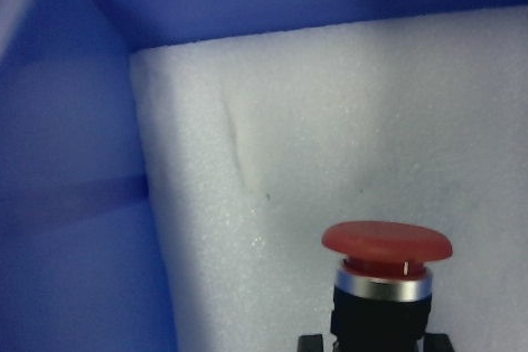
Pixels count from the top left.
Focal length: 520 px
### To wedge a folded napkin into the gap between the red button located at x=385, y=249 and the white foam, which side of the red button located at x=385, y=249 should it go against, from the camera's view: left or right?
Left.

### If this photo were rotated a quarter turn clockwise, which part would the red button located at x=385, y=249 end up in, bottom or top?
Bottom.

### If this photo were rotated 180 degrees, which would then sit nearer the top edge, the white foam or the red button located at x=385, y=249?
The red button.

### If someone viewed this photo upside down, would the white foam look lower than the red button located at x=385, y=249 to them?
Yes.

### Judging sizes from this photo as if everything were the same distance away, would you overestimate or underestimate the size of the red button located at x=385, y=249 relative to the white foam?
Overestimate.

